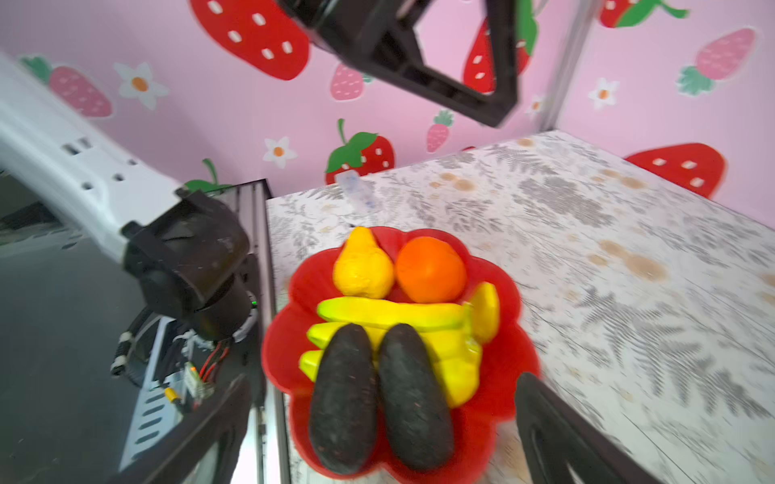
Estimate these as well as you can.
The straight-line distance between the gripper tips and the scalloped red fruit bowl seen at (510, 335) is 20.2 centimeters.
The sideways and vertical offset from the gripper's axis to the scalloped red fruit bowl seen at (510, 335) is 12.1 centimeters right and 10.5 centimeters down.
